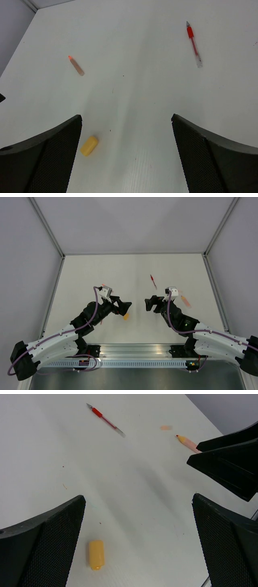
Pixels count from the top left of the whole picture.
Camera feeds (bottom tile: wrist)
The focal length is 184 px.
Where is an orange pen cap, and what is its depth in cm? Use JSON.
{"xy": [95, 554], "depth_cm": 29.4}
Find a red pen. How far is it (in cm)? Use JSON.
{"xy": [106, 419], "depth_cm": 48.0}
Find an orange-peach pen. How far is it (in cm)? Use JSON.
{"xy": [187, 442], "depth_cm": 55.1}
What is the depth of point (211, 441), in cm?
29.2
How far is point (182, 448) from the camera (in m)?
0.540
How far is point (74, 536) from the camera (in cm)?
12.6
